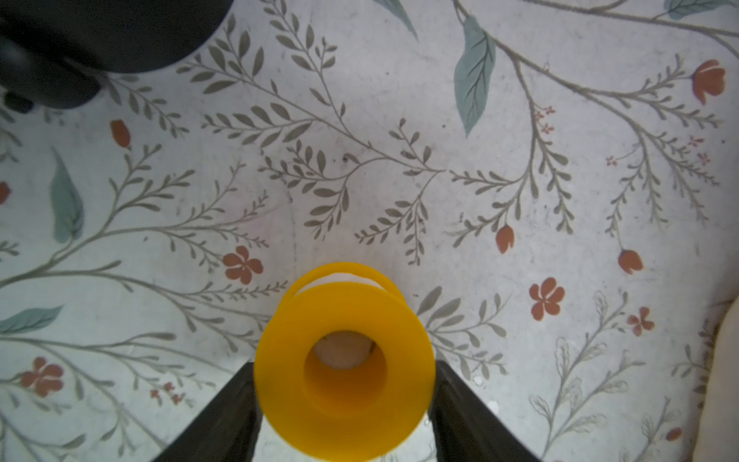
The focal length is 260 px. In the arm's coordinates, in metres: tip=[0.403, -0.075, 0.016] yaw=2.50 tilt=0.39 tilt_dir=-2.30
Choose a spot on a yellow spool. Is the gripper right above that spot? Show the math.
Yellow spool: at (360, 420)
Going straight down, the gripper lands at: (352, 375)
Error right in the picture ≈ 0.002 m
Error up in the picture ≈ -0.003 m
Picture right, in the arm's axes = (cos(yaw), sin(yaw)) = (cos(2.50), sin(2.50)) = (-0.801, 0.598)
Picture up, in the arm's axes = (-sin(yaw), cos(yaw)) = (-0.598, -0.801)
Move = error right × picture right + error up × picture up = 0.002 × (-0.801, 0.598) + (-0.003) × (-0.598, -0.801) = (0.000, 0.004) m
Goal = tip + move = (0.403, -0.075) + (0.000, 0.004) = (0.403, -0.071) m
Distance to move = √(0.000² + 0.004²) = 0.004 m
Lined up (within 0.02 m)? 0.004 < 0.02, so yes
